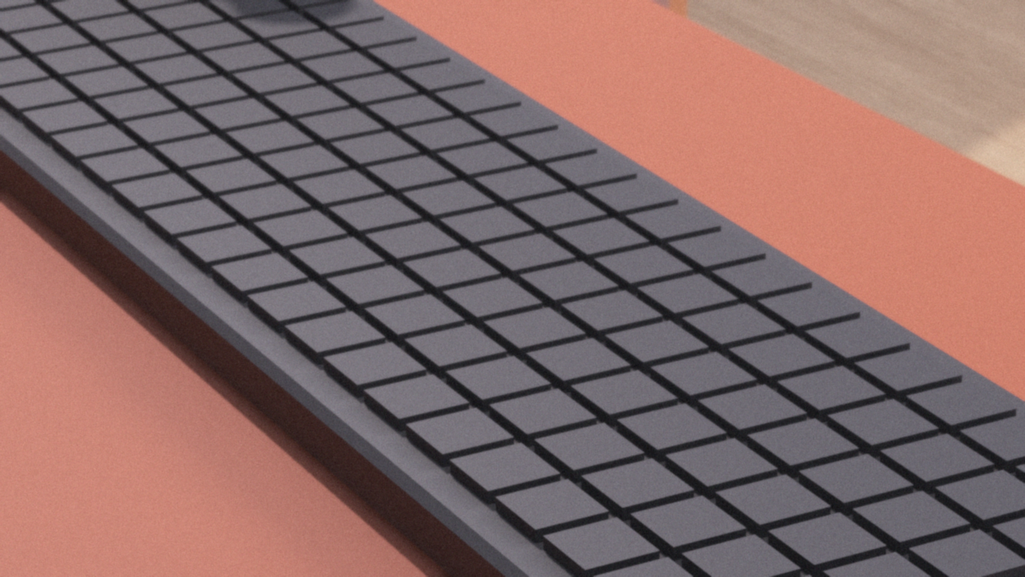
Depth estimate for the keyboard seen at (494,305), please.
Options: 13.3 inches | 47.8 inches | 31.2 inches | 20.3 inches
31.2 inches
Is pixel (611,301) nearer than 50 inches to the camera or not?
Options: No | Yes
Yes
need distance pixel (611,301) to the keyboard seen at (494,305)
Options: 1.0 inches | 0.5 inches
1.0 inches
